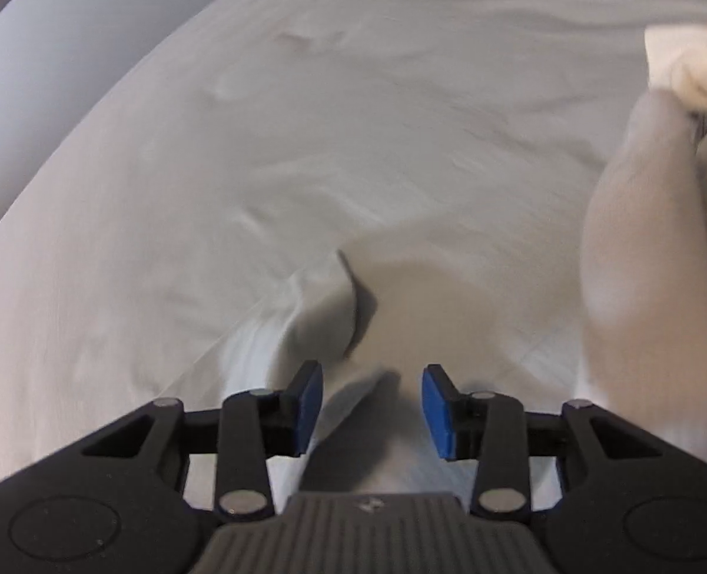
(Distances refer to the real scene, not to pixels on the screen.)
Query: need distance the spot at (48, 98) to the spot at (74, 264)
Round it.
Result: Approximately 136 cm.
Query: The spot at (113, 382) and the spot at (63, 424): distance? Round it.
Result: About 7 cm apart.
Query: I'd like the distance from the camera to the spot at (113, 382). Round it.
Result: That's 28 cm.
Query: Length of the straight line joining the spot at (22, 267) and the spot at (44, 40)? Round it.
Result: Roughly 122 cm in a straight line.
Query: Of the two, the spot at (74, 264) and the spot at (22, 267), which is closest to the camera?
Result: The spot at (74, 264) sits closer.
